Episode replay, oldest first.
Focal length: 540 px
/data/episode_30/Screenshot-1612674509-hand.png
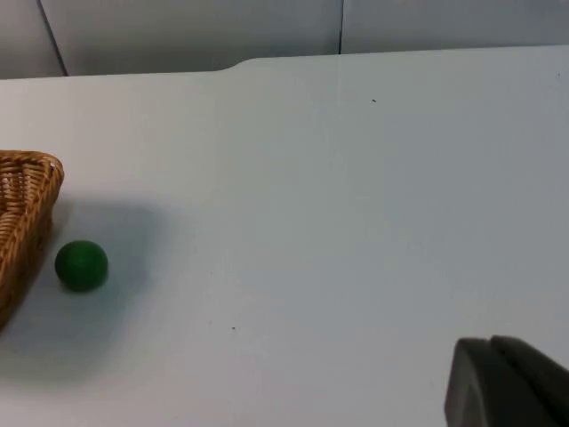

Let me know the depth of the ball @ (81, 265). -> approx. 47.3cm
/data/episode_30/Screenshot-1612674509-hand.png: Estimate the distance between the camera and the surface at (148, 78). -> approx. 74.5cm
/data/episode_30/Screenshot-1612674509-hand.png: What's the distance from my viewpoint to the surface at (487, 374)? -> approx. 10.0cm
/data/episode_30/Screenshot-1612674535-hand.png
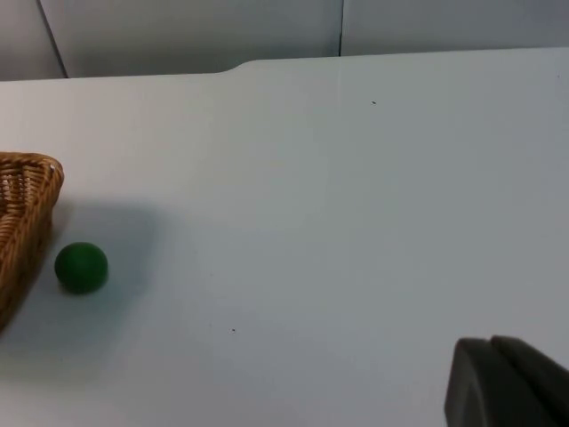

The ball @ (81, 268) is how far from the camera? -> approx. 47.3cm
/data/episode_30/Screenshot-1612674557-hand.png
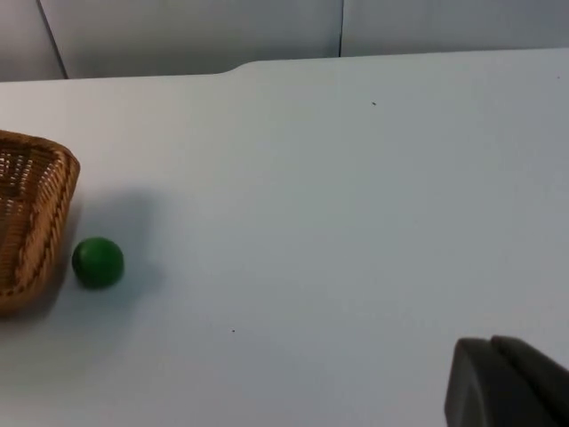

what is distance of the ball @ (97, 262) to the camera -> approx. 47.9cm
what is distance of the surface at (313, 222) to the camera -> approx. 54.7cm
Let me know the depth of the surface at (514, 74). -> approx. 73.3cm
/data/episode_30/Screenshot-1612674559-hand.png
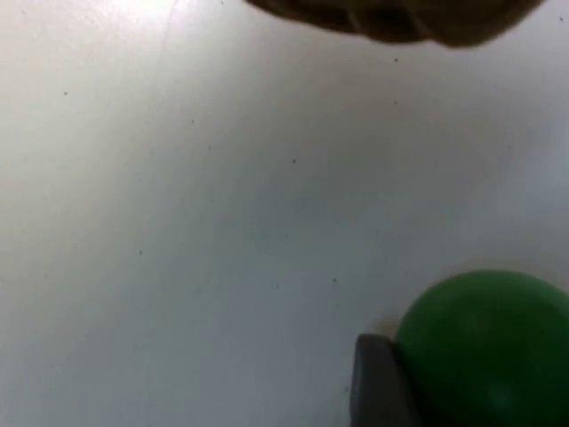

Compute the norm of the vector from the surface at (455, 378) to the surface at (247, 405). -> approx. 6.1cm
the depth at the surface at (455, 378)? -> approx. 10.1cm
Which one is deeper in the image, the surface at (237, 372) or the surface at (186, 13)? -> the surface at (186, 13)
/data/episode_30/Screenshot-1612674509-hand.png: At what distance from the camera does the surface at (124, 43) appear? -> approx. 79.3cm
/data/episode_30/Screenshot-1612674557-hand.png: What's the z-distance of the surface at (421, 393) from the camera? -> approx. 41.5cm
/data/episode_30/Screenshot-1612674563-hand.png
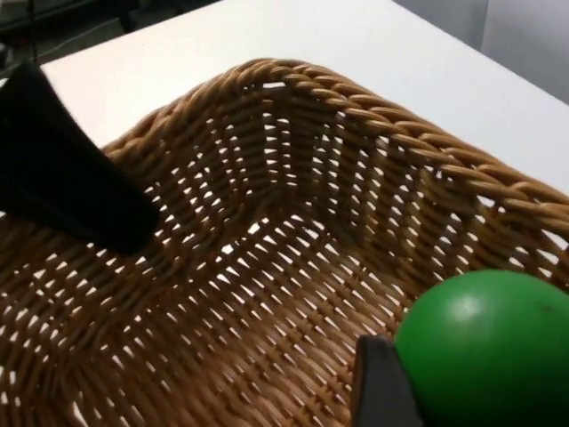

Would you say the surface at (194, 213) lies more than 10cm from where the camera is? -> yes
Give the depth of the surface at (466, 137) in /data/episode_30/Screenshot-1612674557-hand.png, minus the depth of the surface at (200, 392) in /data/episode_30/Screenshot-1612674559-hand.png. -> 49.2cm
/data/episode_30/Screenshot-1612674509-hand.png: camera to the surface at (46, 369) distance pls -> approx. 43.8cm
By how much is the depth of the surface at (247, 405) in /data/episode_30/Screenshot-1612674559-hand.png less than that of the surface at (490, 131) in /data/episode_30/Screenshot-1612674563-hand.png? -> 32.8cm
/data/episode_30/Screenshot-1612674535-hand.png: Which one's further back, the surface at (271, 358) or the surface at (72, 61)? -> the surface at (72, 61)
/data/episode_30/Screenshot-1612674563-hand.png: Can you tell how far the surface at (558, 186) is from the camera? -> approx. 42.0cm
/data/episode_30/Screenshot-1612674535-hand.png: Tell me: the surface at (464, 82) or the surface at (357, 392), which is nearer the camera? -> the surface at (357, 392)
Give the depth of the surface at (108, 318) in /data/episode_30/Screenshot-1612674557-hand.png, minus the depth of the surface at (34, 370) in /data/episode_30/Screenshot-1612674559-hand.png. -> 31.5cm
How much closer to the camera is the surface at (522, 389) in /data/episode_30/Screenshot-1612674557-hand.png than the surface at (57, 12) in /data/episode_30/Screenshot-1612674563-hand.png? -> 188.6cm
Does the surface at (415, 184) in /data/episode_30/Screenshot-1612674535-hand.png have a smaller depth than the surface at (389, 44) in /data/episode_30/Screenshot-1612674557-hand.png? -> yes
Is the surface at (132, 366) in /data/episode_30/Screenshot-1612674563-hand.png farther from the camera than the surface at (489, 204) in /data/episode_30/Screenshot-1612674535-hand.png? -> no
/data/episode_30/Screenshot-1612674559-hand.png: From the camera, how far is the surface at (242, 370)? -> approx. 14.7cm
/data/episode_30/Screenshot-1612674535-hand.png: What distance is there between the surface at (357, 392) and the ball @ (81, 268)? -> approx. 25.6cm
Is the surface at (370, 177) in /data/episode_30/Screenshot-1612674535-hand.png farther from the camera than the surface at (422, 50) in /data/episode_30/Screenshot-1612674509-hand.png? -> no
